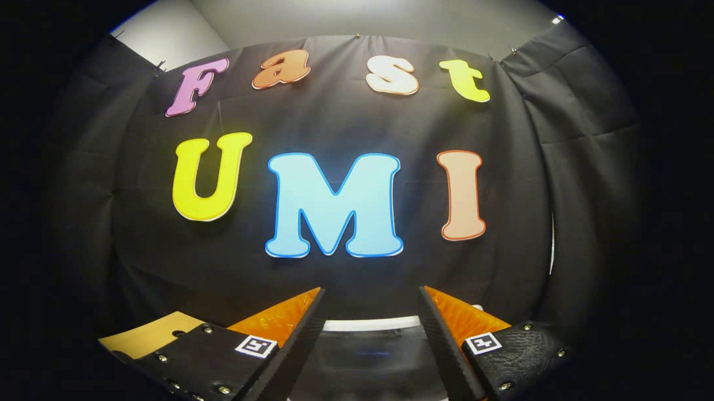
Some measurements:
Input: Work out whether pixel (495,195) or pixel (444,338) is the more distant one.
Output: Pixel (495,195).
Input: Camera-to-pixel (299,75) range (cm)?
Output: Roughly 56.2 centimetres.
Input: Give the depth of pixel (258,227) relative to the camera. Give it in cm.
Output: Roughly 49.7 centimetres.
